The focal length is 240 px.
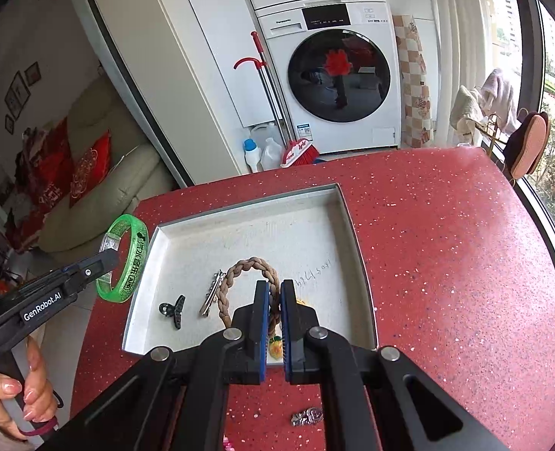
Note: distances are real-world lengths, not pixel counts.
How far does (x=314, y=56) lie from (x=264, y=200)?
932 mm

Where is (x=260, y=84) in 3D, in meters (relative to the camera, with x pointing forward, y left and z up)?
(1.027, 0.080, 0.709)

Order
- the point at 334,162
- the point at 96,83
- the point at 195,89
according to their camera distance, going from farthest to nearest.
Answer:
the point at 96,83 → the point at 195,89 → the point at 334,162

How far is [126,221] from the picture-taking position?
170mm

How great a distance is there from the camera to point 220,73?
97.6 cm

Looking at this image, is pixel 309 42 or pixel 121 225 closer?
pixel 121 225

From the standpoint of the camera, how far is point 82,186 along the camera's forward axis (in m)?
0.99

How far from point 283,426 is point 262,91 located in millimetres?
1256

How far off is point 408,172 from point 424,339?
0.832ft

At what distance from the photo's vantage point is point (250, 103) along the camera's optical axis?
3.659ft

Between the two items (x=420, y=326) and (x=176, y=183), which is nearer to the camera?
(x=420, y=326)

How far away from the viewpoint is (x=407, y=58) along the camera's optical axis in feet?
2.69

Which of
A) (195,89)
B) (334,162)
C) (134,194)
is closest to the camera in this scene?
(334,162)

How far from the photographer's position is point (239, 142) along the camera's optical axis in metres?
1.14

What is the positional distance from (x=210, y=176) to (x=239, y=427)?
3.558 ft

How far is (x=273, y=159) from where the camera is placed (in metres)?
1.14

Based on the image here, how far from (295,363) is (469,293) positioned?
244 millimetres

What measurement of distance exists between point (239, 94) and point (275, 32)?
39.5cm

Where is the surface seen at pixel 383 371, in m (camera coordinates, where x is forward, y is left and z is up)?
(0.054, -0.032, -0.043)

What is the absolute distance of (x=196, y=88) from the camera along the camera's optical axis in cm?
75.8

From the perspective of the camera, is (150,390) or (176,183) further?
(176,183)

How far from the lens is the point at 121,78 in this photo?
687mm

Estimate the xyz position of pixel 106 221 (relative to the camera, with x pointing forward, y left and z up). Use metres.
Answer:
(0.829, 0.750, 0.023)
